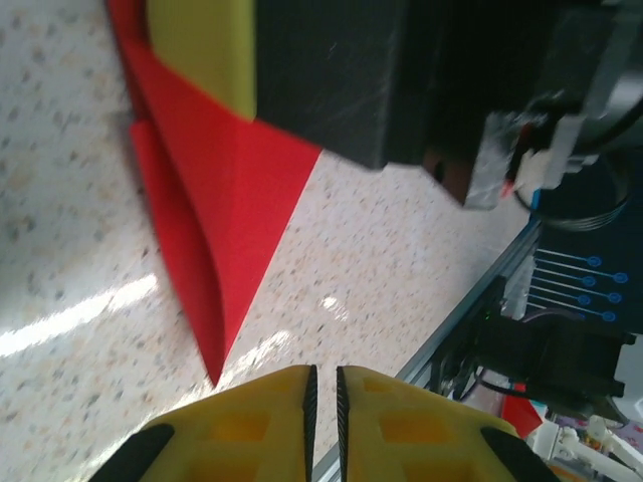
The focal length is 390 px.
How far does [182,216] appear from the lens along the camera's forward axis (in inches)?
5.11

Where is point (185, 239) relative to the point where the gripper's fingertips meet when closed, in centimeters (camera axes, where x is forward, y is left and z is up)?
(4.0, 4.7, 3.5)

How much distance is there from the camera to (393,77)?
8.9cm

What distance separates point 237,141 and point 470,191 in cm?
8.2

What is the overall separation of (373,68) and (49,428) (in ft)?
0.44

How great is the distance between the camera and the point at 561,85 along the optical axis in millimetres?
76

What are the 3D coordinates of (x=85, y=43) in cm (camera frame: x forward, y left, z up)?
(9.9, 6.0, 5.1)

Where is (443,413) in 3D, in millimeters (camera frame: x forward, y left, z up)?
(67, -21, -30)

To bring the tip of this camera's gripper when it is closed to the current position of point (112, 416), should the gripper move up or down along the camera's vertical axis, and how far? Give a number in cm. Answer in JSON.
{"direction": "down", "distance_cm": 2.4}

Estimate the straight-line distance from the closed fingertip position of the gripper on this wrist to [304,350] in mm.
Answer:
116

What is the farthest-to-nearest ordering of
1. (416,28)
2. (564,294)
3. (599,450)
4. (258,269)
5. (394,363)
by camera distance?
(599,450)
(564,294)
(394,363)
(258,269)
(416,28)

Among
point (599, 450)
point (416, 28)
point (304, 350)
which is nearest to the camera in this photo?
point (416, 28)

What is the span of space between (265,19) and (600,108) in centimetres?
7.2

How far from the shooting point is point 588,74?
7.5 cm

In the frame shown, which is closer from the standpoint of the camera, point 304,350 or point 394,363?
point 304,350

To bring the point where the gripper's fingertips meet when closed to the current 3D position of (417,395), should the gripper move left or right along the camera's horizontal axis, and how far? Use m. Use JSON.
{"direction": "right", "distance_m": 0.017}

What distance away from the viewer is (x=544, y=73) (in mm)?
74

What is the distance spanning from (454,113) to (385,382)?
0.07m

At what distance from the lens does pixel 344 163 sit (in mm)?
196

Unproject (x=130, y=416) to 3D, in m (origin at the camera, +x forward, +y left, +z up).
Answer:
(0.134, 0.066, -0.061)

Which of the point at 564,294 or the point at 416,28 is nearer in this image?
the point at 416,28

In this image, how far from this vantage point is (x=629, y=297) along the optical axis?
0.62 meters

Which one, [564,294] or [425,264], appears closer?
[425,264]

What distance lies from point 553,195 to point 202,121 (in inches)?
24.52

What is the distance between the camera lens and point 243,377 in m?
0.17

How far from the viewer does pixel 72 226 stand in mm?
107

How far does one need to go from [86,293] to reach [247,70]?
0.08 m
